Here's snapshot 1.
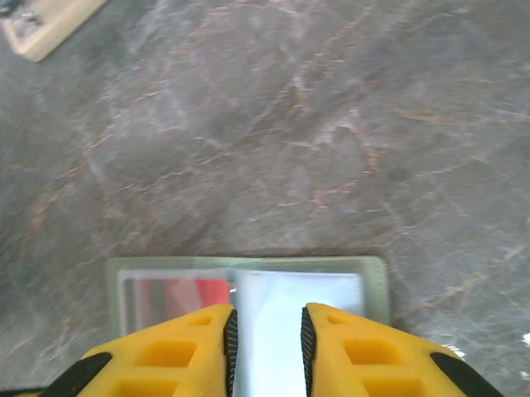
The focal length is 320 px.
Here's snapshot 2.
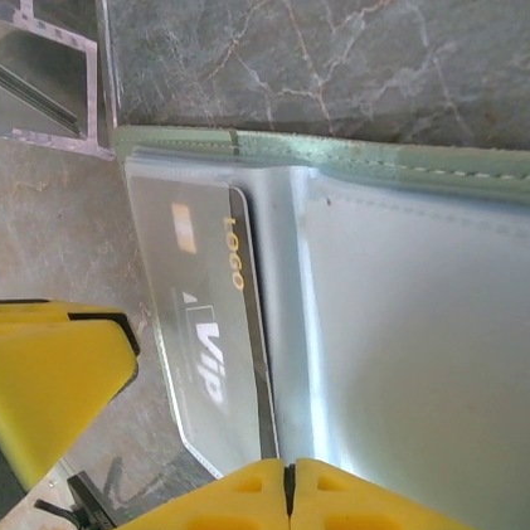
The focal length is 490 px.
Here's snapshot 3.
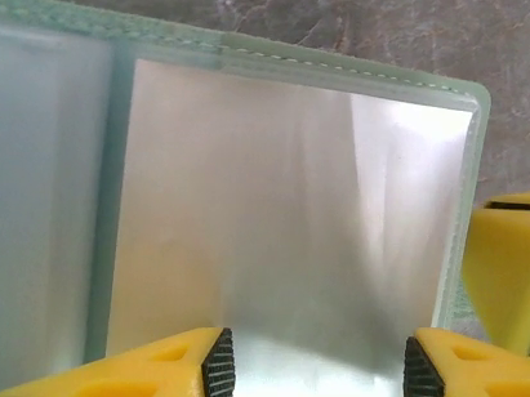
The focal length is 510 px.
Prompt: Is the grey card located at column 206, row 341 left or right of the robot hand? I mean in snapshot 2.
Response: left

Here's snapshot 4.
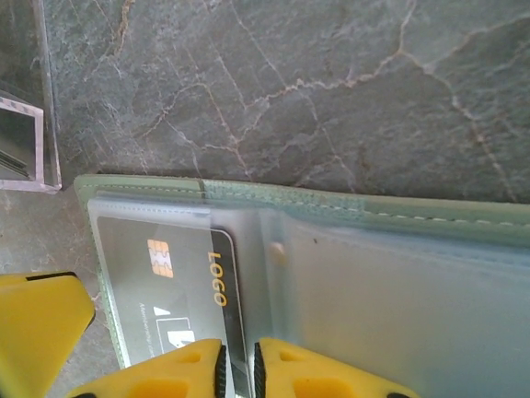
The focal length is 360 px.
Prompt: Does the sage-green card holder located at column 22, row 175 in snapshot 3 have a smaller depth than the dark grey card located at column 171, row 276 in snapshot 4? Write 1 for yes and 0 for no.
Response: 1

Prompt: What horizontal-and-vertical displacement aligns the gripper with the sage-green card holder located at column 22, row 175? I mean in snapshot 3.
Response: left 4.7 centimetres, then up 3.6 centimetres

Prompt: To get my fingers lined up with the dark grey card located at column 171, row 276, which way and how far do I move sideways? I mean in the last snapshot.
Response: left 2.0 centimetres

